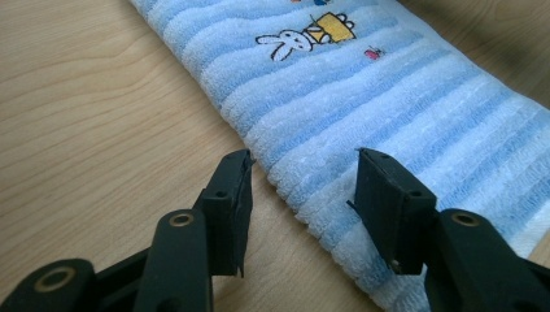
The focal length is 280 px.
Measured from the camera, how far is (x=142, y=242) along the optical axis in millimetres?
106

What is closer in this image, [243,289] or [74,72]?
[243,289]

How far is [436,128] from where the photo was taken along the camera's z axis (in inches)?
4.96

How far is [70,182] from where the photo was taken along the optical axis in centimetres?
11.6

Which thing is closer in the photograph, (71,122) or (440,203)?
(440,203)

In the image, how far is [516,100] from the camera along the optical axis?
13.4 cm

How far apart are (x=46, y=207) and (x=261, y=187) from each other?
85 mm

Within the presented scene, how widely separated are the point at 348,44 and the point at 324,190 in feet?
0.282

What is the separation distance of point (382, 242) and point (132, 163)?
104mm

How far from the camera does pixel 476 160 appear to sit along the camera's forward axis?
0.120 m

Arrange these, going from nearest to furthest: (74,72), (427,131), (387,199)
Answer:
(387,199) < (427,131) < (74,72)

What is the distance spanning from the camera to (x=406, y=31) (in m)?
0.159

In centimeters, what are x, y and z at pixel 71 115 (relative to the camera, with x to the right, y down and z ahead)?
(-9.6, -1.9, 13.2)

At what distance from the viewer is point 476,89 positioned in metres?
0.137

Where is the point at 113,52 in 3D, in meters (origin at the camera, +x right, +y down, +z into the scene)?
(-0.089, -0.057, 0.154)

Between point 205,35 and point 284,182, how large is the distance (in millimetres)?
80

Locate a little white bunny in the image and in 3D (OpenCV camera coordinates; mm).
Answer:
(286, 43), at (5, -57, 142)

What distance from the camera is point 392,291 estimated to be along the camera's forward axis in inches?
3.18
